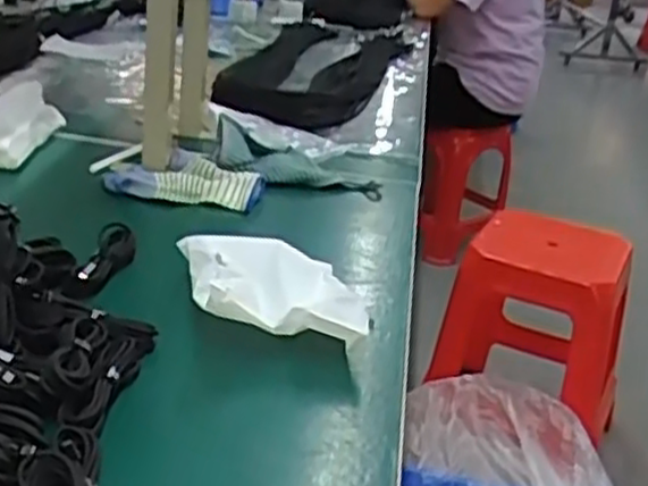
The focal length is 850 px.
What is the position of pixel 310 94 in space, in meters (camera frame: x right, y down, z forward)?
(-0.021, -0.222, 1.283)

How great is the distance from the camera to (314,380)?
70.1 cm

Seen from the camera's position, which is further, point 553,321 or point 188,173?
point 553,321

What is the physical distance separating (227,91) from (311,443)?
0.827m

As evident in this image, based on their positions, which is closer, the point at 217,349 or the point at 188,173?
the point at 217,349

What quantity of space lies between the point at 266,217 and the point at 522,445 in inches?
28.29

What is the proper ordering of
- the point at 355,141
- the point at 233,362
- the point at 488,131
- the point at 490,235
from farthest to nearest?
the point at 488,131, the point at 490,235, the point at 355,141, the point at 233,362

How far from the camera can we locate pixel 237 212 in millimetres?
1006

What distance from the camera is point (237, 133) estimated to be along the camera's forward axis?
1112 millimetres

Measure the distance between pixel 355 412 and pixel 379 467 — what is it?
0.222ft

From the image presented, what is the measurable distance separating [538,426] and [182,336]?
94.7 centimetres

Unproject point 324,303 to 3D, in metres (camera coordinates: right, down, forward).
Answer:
(0.000, 0.052, 0.728)

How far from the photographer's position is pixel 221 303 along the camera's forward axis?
28.01 inches

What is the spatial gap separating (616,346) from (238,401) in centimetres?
169.2

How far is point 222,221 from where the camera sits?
1.007 metres

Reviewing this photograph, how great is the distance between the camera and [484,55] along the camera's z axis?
2.031 meters

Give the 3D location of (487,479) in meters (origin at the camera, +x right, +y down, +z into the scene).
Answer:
(0.278, 0.403, 1.468)

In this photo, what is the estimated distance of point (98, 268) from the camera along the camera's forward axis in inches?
31.39

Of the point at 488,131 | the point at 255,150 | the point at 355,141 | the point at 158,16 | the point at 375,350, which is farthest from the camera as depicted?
the point at 488,131

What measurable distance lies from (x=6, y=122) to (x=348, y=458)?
63.8cm

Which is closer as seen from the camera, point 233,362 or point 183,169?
point 233,362

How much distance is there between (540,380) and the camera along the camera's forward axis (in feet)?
7.437

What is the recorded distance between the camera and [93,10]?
1.736 meters
